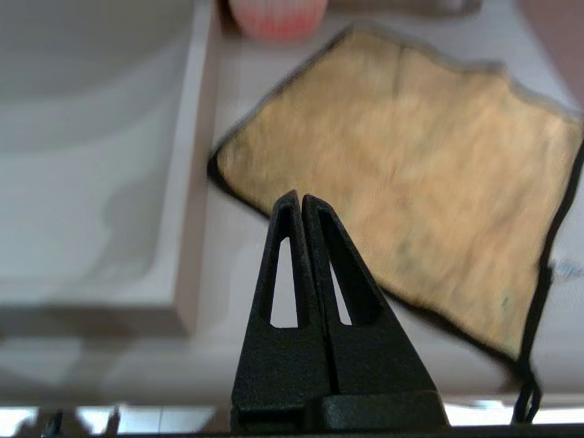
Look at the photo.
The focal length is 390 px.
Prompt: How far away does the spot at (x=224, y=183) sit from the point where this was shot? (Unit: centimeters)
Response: 33.3

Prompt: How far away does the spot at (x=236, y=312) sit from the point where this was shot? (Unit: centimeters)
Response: 28.2

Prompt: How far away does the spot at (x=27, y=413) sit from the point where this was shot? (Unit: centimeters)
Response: 25.7

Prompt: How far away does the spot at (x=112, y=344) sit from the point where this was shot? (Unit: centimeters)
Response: 26.5

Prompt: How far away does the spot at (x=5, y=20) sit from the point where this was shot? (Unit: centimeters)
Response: 38.2

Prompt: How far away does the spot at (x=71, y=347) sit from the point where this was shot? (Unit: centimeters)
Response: 26.3

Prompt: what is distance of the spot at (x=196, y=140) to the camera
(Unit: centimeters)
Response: 31.4

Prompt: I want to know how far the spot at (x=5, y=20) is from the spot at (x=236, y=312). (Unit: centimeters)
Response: 38.1

